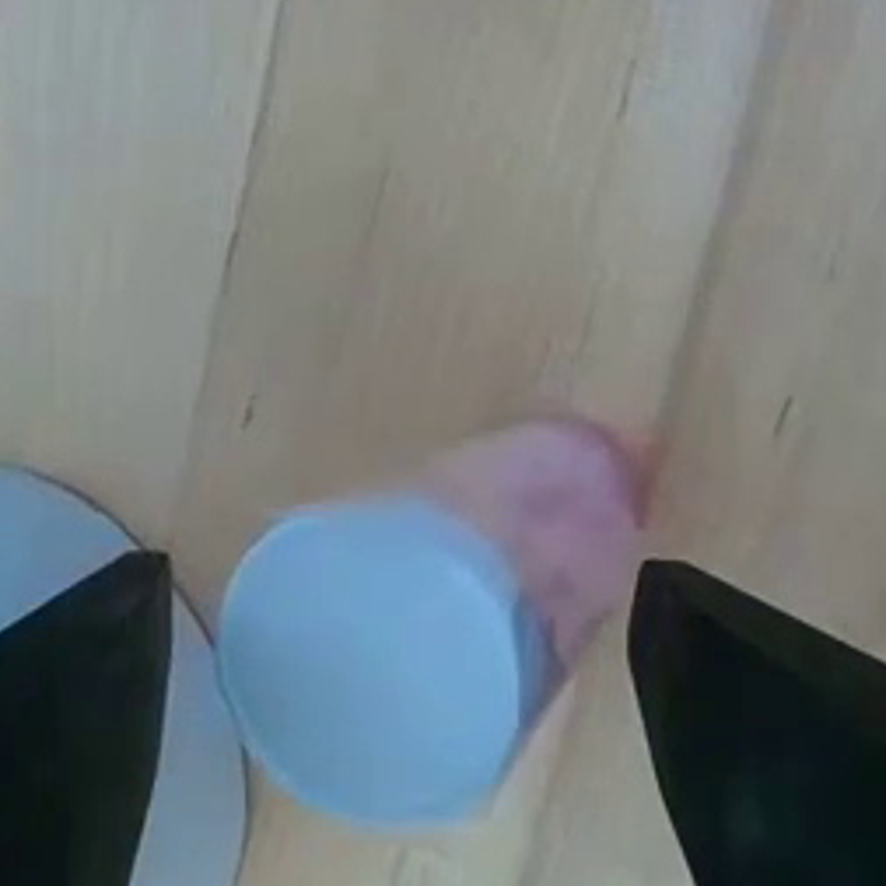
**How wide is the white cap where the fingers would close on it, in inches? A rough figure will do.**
1 in

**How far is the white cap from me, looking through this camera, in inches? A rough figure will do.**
4 in

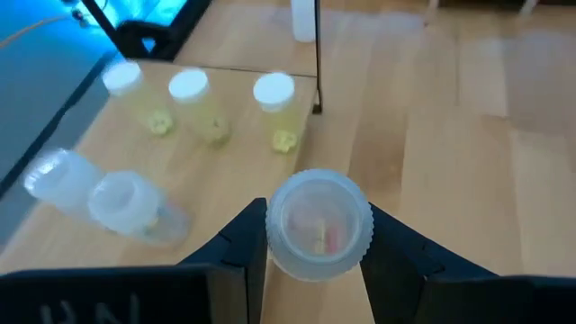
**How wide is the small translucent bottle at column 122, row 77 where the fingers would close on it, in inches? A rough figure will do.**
1 in

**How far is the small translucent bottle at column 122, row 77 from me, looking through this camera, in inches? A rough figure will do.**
8 in

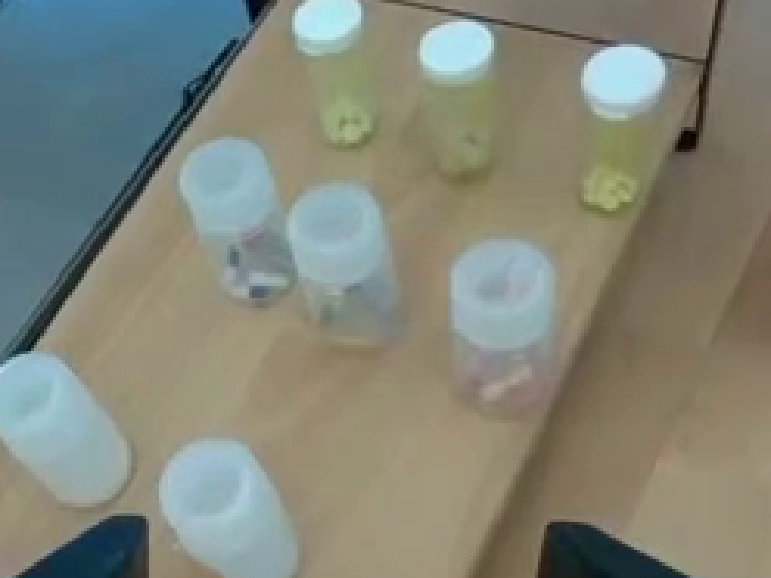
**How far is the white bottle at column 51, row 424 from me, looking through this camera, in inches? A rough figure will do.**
13 in

